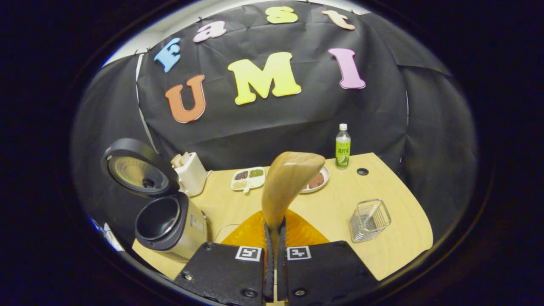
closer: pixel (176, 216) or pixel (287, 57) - Pixel (176, 216)
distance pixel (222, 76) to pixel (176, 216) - 73.0 centimetres
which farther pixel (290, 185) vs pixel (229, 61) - Pixel (229, 61)
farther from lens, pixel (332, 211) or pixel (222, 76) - Pixel (222, 76)
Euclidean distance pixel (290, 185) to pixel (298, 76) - 69.9 centimetres
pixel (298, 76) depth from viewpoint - 57.9 centimetres
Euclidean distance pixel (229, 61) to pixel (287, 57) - 31.0 centimetres
